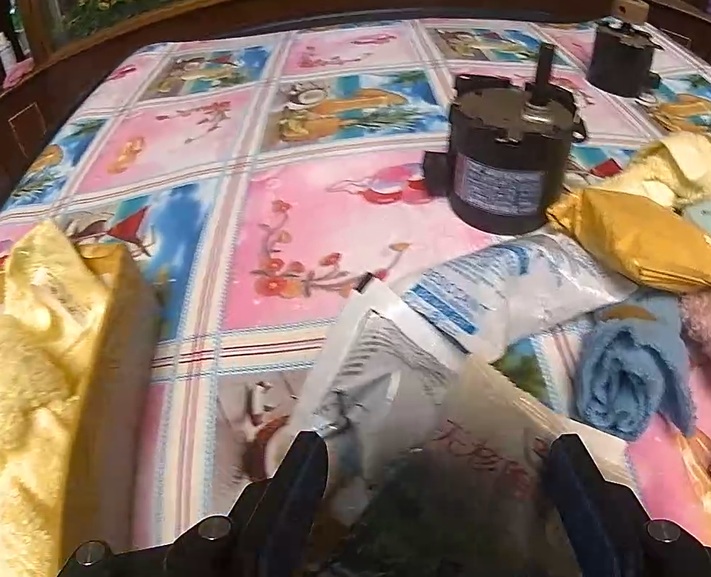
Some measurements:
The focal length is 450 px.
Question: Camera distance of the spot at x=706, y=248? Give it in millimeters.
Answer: The spot at x=706, y=248 lies at roughly 137 millimeters from the camera.

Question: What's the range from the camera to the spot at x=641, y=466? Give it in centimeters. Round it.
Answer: In this image, the depth of the spot at x=641, y=466 is roughly 12 centimeters.

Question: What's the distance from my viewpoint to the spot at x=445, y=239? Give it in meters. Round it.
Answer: The camera sees the spot at x=445, y=239 at a depth of 0.21 meters.

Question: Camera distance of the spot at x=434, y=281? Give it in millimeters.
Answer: From the viewpoint of this photo, the spot at x=434, y=281 is 169 millimeters away.

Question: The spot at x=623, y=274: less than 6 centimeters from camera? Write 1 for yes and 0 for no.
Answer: 0

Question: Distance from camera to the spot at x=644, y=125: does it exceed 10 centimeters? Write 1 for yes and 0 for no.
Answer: 1

